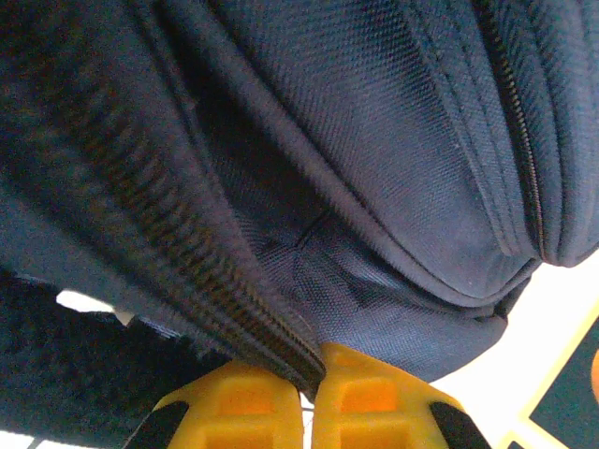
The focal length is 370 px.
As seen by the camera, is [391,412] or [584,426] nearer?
[391,412]

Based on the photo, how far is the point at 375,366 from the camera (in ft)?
0.250

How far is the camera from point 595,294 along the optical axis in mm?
615

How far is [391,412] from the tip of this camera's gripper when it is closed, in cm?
3.6

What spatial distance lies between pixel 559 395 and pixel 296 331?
27.72 inches

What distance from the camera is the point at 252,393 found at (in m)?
0.071

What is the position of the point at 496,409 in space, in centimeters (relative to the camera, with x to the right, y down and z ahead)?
(33.0, 30.3, 60.8)

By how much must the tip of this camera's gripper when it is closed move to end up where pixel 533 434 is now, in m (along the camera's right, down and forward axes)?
(0.369, 0.293, 0.484)

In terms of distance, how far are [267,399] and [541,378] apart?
70.2 cm

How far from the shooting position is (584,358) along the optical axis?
0.589 m

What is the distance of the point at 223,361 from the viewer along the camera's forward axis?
0.085 metres

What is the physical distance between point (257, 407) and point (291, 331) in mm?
15

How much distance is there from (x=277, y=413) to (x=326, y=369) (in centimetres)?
1.8

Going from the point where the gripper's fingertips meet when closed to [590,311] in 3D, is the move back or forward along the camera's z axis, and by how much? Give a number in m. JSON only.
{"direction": "forward", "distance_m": 0.515}

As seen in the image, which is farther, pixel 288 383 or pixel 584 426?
pixel 584 426

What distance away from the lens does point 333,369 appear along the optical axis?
0.075 meters

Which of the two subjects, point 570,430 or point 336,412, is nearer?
point 336,412

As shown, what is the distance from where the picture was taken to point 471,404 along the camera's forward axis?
622 mm

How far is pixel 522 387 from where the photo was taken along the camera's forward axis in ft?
1.985

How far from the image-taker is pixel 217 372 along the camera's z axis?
2.90 inches

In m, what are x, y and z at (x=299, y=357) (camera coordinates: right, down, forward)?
(0.000, 0.026, 0.072)

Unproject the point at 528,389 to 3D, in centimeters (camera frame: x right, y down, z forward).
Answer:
(37.8, 26.7, 60.1)
